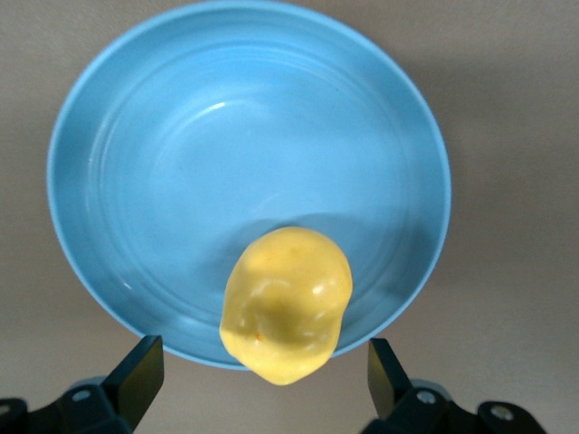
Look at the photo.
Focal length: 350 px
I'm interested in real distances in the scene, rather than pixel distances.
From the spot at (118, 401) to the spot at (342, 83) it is 15.6 centimetres.
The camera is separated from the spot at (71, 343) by 24.5 centimetres.
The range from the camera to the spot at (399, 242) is 19.6 centimetres.
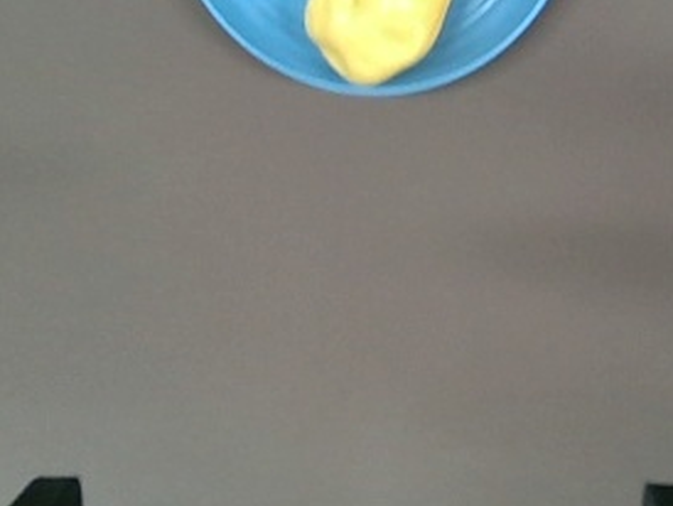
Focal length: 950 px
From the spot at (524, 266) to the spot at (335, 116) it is 13.8 centimetres.
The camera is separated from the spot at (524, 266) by 54.1 centimetres.
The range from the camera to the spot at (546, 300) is 54.9 centimetres.
